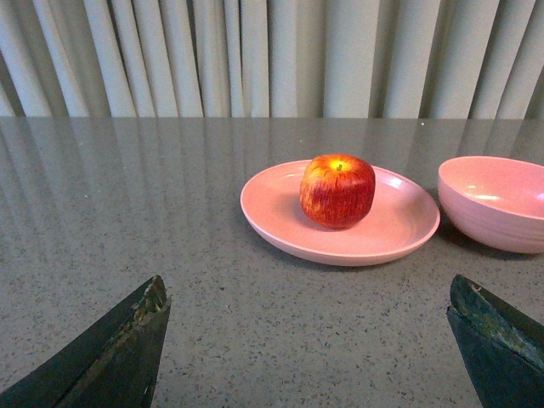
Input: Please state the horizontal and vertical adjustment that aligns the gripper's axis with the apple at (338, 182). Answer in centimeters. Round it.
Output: Right: 5 centimeters, down: 6 centimeters
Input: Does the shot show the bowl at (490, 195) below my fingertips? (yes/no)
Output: No
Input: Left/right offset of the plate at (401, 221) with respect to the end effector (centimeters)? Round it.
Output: Right: 12 centimeters
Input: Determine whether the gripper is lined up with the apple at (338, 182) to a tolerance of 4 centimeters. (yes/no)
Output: No
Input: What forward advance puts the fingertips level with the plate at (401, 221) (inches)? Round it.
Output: 8 inches
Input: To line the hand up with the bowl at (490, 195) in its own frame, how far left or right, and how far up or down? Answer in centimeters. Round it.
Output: Right: 23 centimeters, down: 10 centimeters
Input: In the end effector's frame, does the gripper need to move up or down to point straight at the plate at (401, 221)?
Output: Down
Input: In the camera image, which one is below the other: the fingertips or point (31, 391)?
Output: Point (31, 391)
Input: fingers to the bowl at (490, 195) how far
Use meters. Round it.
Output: 0.36 meters
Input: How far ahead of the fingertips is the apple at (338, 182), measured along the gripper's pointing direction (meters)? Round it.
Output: 0.19 meters
